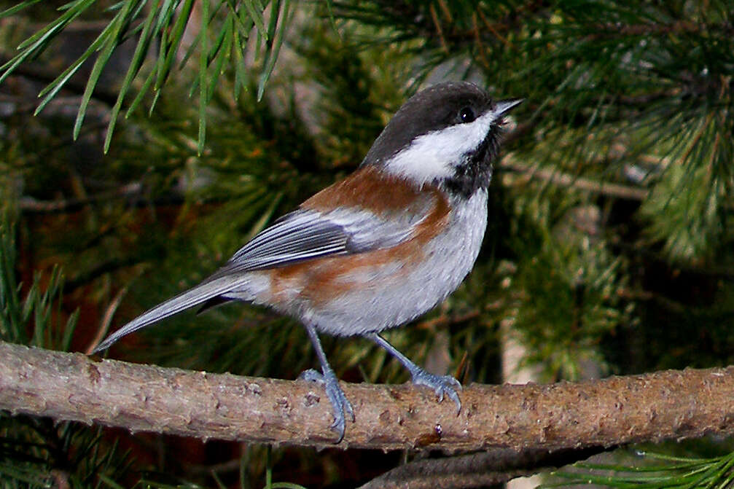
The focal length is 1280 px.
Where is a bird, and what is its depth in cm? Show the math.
Location: (373, 237)
Opposite edges: (94, 352), (520, 102)
Size in pixels = sqrt((520 - 94)^2 + (352 - 102)^2) = 494 px
True size ≈ 11.0 cm
Depth = focal length * true size / size in pixels = 1280 * 11.0 / 494 = 28.5 cm
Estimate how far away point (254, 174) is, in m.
0.342
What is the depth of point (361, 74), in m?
0.364
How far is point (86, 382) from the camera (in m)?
0.212
